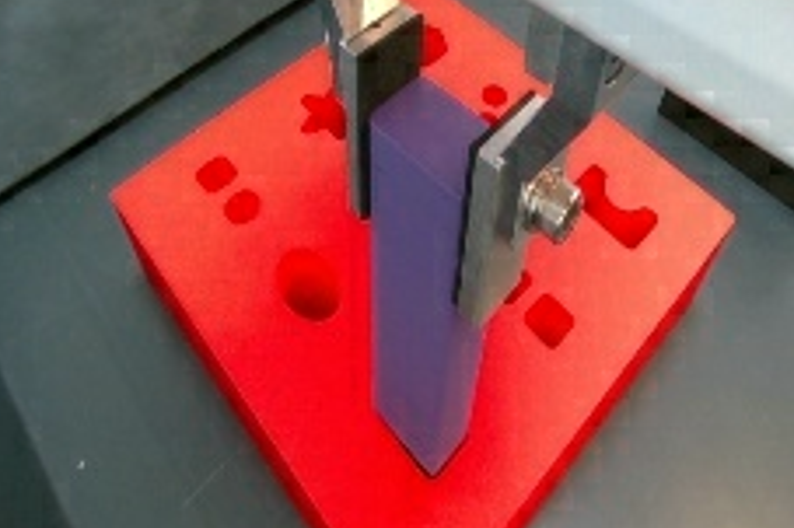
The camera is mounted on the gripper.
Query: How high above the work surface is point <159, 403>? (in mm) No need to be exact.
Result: 0 millimetres
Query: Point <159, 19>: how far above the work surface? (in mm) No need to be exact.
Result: 30 millimetres
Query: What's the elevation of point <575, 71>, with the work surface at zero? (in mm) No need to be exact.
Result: 186 millimetres
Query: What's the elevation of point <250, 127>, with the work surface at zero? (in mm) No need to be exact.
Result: 49 millimetres
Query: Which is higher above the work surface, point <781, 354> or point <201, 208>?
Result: point <201, 208>
